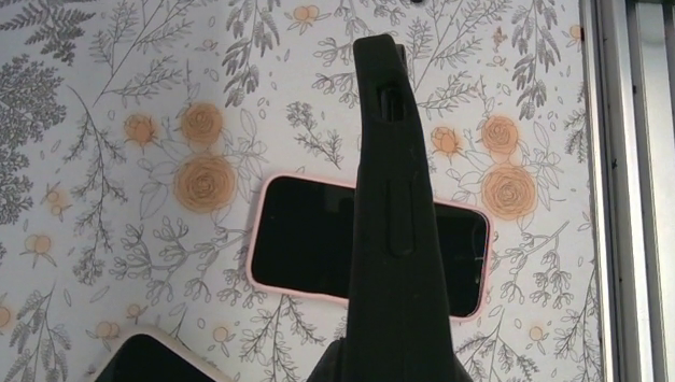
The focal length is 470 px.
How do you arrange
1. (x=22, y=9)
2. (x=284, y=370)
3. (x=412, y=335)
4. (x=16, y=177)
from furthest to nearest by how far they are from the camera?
(x=22, y=9)
(x=16, y=177)
(x=284, y=370)
(x=412, y=335)

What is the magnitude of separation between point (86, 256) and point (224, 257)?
0.276ft

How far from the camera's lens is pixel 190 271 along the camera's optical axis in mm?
302

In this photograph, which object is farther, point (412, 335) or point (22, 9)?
point (22, 9)

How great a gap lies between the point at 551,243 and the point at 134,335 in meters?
0.271

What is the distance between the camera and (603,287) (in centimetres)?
30.1

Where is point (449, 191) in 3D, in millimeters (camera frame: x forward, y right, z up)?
(312, 76, 0)

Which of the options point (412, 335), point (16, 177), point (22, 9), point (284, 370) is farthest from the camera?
point (22, 9)

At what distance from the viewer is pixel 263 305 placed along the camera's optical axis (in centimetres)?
29.8

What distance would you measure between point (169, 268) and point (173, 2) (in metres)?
0.181

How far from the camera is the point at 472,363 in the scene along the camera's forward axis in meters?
0.292

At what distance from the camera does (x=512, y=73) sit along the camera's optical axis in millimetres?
327

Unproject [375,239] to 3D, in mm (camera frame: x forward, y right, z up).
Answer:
(75, 6, -8)

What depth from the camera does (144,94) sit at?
322 mm

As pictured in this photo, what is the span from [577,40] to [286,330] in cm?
29.3

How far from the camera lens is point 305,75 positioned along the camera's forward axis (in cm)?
32.5

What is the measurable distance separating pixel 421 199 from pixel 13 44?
1.144 ft

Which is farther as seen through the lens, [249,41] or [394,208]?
[249,41]

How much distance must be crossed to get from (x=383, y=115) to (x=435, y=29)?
264 millimetres

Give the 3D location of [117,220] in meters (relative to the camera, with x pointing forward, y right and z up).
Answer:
(0.307, -0.138, -0.019)

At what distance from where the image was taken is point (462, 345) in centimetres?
29.4

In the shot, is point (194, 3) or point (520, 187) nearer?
point (520, 187)

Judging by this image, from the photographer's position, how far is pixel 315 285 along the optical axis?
28.9 centimetres
